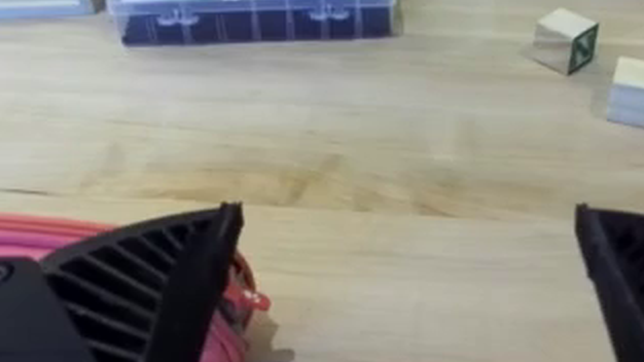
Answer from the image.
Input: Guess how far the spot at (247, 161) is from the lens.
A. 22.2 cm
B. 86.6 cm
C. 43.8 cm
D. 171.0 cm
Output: C.
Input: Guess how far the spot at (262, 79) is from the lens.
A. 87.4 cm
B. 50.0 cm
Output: B.
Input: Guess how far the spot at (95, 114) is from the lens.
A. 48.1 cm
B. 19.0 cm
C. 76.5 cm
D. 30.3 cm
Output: A.
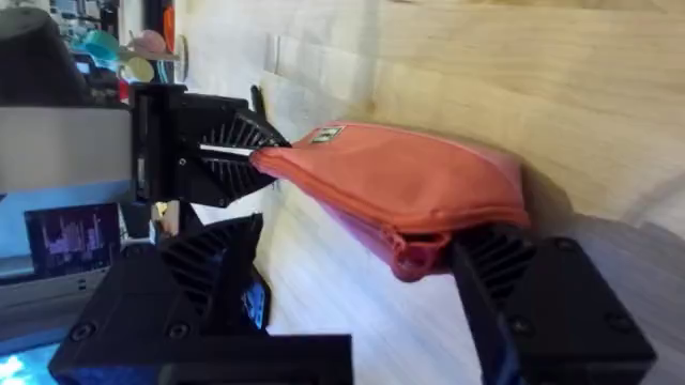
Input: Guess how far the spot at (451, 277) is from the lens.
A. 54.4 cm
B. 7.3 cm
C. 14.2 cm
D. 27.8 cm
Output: D.
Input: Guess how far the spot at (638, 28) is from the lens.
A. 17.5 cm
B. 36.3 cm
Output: A.
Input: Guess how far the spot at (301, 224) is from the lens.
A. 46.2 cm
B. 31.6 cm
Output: A.
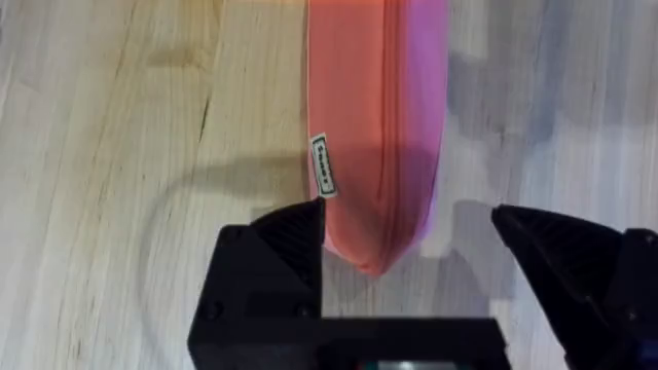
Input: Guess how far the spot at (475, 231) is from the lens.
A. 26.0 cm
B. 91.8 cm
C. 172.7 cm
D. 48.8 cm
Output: A.
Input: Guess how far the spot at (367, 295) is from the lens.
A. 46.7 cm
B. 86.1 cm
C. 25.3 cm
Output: C.
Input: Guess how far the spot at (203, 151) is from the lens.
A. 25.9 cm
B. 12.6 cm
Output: A.
